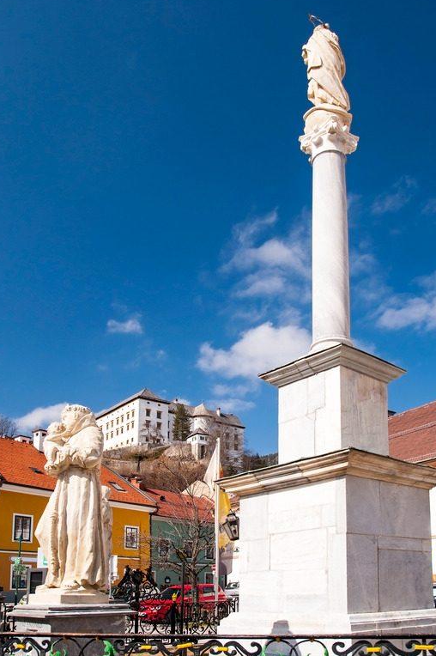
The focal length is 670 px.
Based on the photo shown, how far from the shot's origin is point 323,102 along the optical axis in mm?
8715

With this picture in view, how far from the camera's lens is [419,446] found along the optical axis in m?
25.9

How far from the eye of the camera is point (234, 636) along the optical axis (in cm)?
464

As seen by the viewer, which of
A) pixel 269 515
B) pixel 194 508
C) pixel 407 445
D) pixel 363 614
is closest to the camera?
pixel 363 614

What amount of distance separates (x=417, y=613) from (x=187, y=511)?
127 ft

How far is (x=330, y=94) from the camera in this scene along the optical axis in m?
8.69

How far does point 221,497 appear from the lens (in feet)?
68.5

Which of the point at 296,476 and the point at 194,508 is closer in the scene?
the point at 296,476

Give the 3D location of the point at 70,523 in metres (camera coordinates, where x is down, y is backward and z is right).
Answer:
(2.30, -7.85, -1.73)

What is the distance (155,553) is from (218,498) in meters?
23.0

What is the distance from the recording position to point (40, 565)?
11.5 meters

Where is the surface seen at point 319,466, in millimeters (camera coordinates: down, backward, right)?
(1328, -6393, 974)

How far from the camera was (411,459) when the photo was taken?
24965 millimetres

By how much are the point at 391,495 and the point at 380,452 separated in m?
0.58

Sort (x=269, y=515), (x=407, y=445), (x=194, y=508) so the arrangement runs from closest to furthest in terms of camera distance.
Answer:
(x=269, y=515) → (x=407, y=445) → (x=194, y=508)

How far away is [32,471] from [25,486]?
7.80ft

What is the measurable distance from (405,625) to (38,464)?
35588 mm

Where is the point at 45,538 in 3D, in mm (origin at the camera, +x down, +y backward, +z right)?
(2486, -7873, -2029)

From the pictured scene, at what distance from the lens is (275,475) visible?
6.90 metres

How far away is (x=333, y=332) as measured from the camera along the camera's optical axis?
748 cm

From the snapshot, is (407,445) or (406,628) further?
(407,445)

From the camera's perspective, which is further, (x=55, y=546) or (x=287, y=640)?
(x=55, y=546)

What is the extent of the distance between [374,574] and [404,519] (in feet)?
2.45
